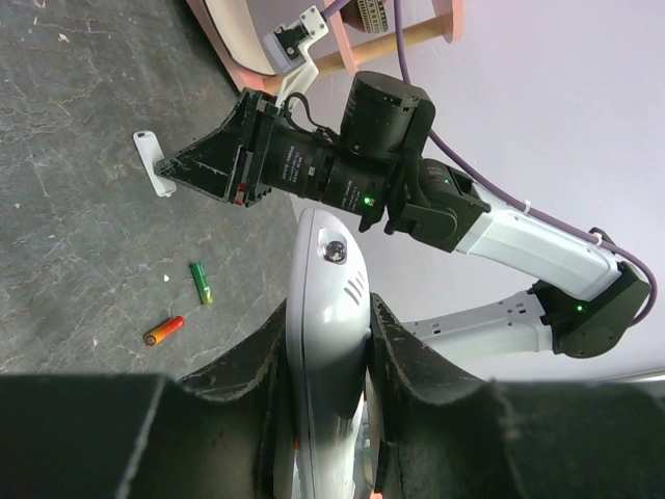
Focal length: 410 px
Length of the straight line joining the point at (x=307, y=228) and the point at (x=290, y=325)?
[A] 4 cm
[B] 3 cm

B

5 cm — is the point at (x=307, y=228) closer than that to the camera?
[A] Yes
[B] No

B

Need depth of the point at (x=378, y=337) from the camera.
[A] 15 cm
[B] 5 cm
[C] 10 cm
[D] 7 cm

C

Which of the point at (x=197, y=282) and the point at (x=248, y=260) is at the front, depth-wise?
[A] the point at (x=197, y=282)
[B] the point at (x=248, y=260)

A

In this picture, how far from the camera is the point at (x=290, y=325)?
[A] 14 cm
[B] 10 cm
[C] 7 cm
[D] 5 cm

B

